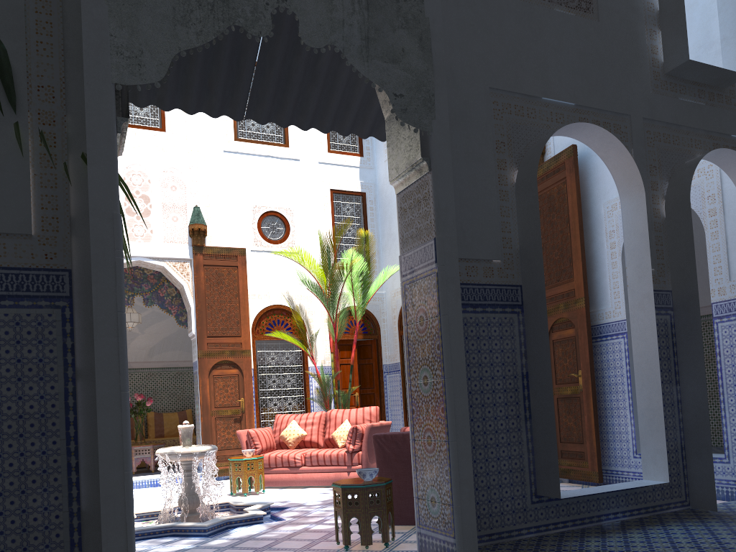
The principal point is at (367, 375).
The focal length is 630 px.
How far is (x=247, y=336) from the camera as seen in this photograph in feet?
22.7

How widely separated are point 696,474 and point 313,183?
5.62 meters

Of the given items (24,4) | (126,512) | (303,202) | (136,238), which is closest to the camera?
(126,512)

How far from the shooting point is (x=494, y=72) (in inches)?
111

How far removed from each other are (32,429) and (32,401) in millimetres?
87

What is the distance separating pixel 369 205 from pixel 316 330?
68.1 inches

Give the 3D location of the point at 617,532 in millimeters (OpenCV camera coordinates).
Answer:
(1081, 678, 2724)

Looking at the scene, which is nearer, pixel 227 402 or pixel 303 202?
pixel 227 402

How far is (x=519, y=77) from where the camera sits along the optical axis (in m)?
2.88

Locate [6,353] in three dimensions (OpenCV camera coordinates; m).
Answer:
(-1.11, -0.07, 1.94)

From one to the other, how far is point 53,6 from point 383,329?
5807mm

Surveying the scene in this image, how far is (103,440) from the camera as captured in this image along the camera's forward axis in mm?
1778

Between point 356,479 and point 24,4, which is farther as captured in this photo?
point 356,479

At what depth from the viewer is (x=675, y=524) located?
9.22 feet

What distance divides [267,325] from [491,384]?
4746mm

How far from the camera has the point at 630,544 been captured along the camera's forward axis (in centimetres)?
249

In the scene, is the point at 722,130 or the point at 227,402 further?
the point at 227,402

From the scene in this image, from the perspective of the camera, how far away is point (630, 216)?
3.06 m

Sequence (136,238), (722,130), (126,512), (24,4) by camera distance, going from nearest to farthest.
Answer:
1. (126,512)
2. (24,4)
3. (722,130)
4. (136,238)

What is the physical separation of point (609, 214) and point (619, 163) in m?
1.56

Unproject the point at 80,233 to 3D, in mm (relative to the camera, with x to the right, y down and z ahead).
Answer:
(-942, -464, 2066)

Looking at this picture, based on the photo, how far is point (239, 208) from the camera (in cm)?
705

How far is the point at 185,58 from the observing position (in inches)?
109
